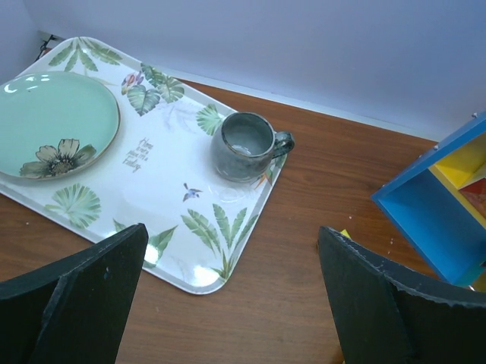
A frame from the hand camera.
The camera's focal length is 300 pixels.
To centre the green plate near 59,121 in the frame, would a left or right pan of the camera help?
A. left B. right

A.

To centre the green plate near 59,121 by trimming the frame, which side should I trim, right or left?
A. left B. right

B.

